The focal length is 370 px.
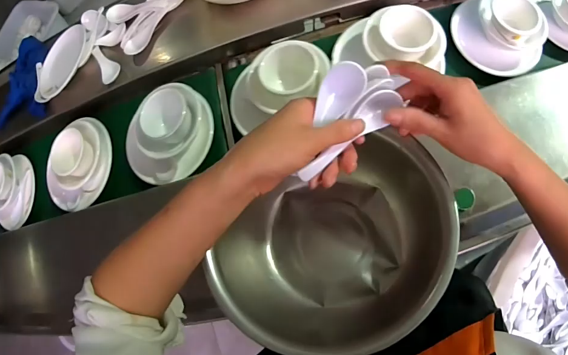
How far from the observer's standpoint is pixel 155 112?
0.53 metres

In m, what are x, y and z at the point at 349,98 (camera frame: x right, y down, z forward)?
(0.057, -0.069, 0.318)

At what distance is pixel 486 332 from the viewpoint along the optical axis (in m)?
0.24

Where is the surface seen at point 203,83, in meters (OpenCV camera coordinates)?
(-0.133, -0.146, 0.581)

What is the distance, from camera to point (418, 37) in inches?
19.47

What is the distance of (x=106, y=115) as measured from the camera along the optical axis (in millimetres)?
628

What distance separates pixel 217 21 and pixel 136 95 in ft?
0.62

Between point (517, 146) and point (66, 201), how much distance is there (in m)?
0.65

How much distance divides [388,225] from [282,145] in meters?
0.20

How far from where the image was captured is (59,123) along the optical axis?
2.070 ft

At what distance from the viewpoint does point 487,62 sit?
0.47 meters

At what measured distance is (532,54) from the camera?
1.488ft

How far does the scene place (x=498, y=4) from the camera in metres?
0.43

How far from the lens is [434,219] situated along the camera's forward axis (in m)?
0.35

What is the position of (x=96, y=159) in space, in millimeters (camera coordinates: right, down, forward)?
(-305, -20, 548)
